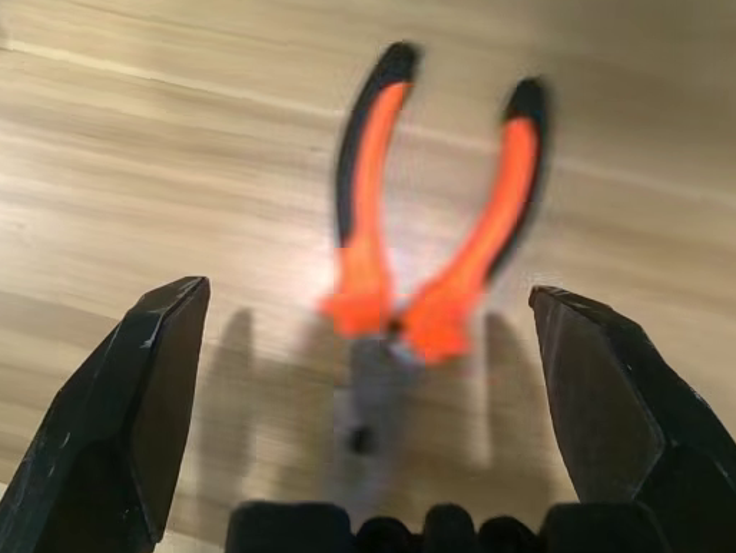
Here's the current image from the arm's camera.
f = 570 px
- Which is closest to the camera between the spot at pixel (324,161) and the spot at pixel (52,450)?
A: the spot at pixel (324,161)
B: the spot at pixel (52,450)
- B
- Estimate the distance between the camera and the spot at pixel (244,454).
A: 337 mm
B: 701 mm
C: 78 mm
D: 162 mm
- D
- What distance separates the spot at pixel (572,80) from the camera?
A: 85 mm
B: 178 mm
C: 777 mm
D: 372 mm
- B
- Find the depth of the spot at pixel (251,168).
A: 97 mm
B: 175 mm
- B
- I want to know how far the spot at pixel (673,353) is from the camera.
A: 167 mm
B: 73 mm
C: 111 mm
D: 252 mm
- A
- Any idea how far the spot at pixel (572,80) is from the spot at pixel (244,454)?
A: 151 mm
B: 41 mm
C: 78 mm
D: 21 mm
- A
- Tell me if the spot at pixel (716,166) is beyond 70 mm from the camera.
A: Yes
B: No
- A
- Kindly provide the distance between the spot at pixel (716,166) and the spot at pixel (251,168).
A: 340 mm
B: 90 mm
C: 140 mm
D: 218 mm
- C
